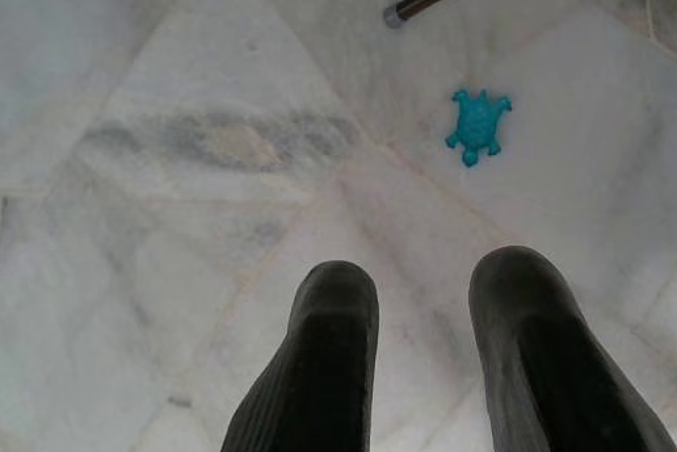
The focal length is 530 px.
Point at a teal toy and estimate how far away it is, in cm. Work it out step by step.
Position in the image: (480, 112)
Endpoints: (465, 164), (485, 91)
Apparent size = √((485 - 465)² + (164 - 91)²) = 76 px
Actual size ≈ 9.3 cm
Depth = focal length · actual size / apparent size = 530 · 9.3 / 76 = 64.9 cm
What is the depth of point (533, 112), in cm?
65.9
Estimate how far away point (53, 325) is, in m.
0.755
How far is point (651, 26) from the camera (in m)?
0.646
